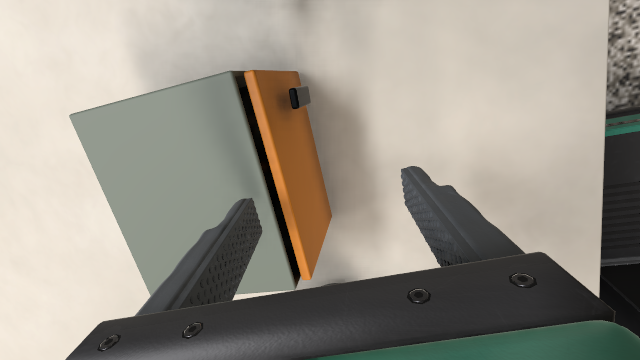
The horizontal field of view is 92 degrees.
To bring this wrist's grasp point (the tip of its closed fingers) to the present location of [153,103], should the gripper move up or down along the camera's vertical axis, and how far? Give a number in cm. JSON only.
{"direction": "up", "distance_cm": 6.3}

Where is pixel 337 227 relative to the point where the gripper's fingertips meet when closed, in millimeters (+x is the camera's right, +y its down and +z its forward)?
(14, 40, 157)

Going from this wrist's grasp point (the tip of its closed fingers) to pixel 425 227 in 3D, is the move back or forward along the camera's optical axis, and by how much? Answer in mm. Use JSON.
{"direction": "back", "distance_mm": 45}

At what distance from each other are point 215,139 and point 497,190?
26.1cm

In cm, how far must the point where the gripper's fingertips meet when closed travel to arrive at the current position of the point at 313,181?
10.2

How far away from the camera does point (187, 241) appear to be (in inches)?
9.21

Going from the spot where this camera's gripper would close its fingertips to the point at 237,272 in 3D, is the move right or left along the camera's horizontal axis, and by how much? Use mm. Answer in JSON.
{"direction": "left", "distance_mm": 44}

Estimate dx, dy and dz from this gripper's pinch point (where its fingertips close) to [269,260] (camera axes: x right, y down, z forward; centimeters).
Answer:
(-4.2, 4.6, 4.1)

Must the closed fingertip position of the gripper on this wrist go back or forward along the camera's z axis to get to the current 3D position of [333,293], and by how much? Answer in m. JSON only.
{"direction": "back", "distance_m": 0.114}

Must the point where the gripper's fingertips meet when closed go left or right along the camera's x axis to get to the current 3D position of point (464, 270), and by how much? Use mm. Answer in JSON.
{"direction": "right", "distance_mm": 27}

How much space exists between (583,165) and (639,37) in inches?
38.52

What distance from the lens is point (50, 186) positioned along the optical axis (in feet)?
1.302

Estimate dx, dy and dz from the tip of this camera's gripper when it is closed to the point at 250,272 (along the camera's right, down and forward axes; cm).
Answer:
(-5.8, 5.7, 4.8)

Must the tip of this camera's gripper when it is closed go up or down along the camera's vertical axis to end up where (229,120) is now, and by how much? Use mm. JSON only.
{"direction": "up", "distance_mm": 51}

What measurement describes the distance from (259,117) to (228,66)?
5.42 inches

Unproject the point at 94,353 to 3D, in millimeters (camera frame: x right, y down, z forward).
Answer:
(-51, 39, 69)

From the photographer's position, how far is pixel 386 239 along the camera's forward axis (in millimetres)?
336

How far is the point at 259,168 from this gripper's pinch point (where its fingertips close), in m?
0.053

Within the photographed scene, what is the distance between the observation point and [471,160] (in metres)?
0.294

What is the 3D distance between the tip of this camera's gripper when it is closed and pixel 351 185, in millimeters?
141
